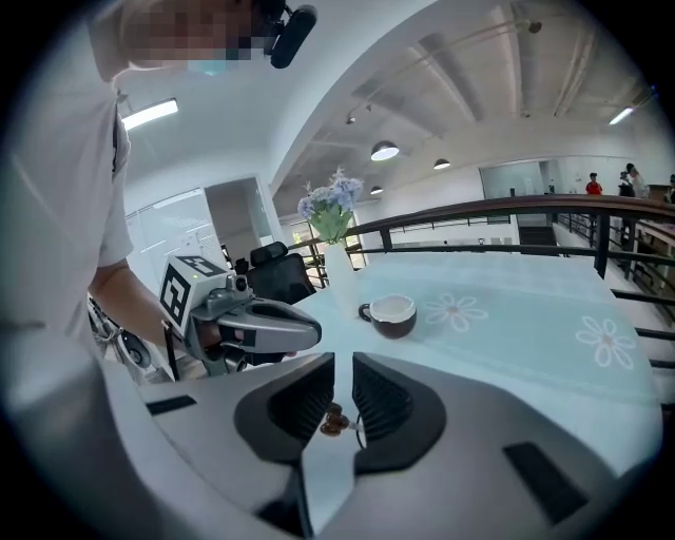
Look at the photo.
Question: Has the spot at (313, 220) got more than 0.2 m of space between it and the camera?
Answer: Yep.

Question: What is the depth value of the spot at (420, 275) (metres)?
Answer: 0.58 m.

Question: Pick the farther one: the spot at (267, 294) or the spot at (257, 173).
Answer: The spot at (257, 173).

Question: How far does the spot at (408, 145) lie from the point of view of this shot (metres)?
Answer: 3.69 m.

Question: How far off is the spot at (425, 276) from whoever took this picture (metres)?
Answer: 0.55 m.

